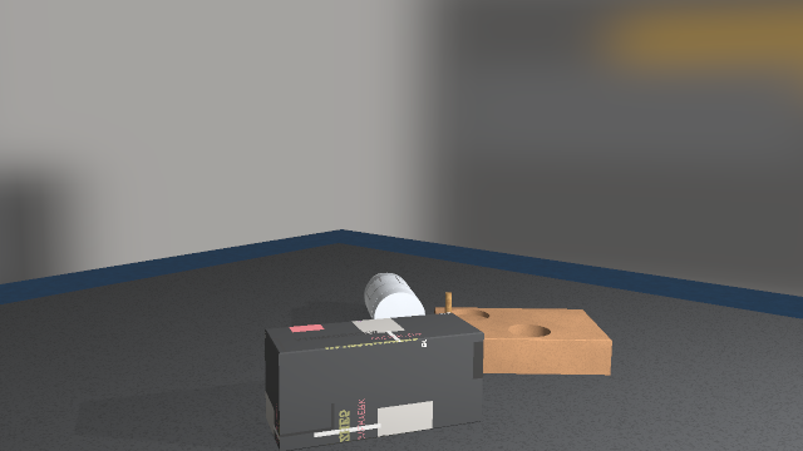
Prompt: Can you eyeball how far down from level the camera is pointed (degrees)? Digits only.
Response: 9

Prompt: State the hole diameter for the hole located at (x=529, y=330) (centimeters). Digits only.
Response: 3.6

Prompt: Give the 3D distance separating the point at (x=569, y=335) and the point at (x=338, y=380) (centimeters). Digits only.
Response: 22.6

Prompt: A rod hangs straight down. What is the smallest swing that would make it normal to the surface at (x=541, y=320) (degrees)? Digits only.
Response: 1

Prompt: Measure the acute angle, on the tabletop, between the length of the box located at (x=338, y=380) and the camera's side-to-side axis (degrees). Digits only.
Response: 20

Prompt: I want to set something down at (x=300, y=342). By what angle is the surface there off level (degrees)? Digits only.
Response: 0

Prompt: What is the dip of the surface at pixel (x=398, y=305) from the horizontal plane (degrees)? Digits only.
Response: 90

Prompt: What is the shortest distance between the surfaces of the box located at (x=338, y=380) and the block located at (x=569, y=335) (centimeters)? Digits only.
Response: 4.4

